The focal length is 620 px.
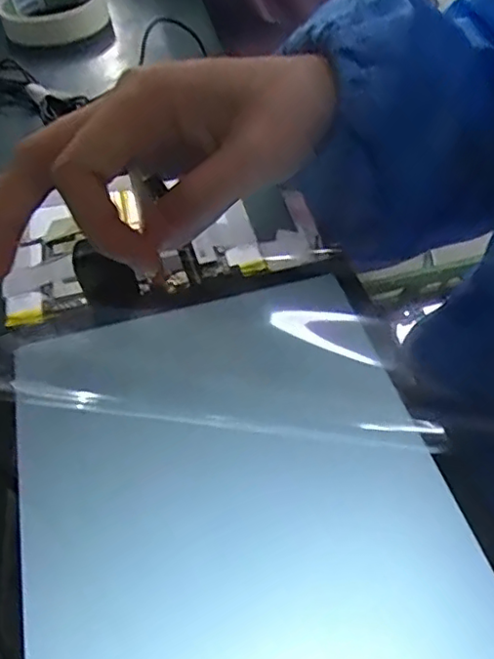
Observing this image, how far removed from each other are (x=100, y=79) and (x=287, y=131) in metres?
0.36

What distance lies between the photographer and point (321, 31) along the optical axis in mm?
249

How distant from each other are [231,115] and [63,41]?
1.248 feet

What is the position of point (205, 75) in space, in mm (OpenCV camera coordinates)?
(-14, -87, 214)

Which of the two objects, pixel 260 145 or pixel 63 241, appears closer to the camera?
pixel 260 145

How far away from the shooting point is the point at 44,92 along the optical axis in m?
0.44

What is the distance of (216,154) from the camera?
20.9 cm

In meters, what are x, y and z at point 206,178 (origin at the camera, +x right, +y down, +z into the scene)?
(-0.013, -0.051, 0.208)

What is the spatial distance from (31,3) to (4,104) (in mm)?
163

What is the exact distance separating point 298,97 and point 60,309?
0.501ft

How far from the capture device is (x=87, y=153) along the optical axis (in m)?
0.20

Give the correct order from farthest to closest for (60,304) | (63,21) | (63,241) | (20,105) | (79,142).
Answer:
(63,21) → (20,105) → (63,241) → (60,304) → (79,142)

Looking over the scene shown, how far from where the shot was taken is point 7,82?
45.9cm

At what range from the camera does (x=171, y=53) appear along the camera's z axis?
506 mm

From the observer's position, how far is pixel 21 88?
0.45m

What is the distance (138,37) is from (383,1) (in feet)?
1.07

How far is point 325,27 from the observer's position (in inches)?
9.86

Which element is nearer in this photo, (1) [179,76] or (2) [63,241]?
(1) [179,76]

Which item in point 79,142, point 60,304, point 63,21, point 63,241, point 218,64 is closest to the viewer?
point 79,142

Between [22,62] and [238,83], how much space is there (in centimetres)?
35.1

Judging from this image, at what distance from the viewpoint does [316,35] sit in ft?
0.82

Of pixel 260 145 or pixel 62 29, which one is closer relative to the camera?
pixel 260 145

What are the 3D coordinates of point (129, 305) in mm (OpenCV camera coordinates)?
(-49, -10, 258)
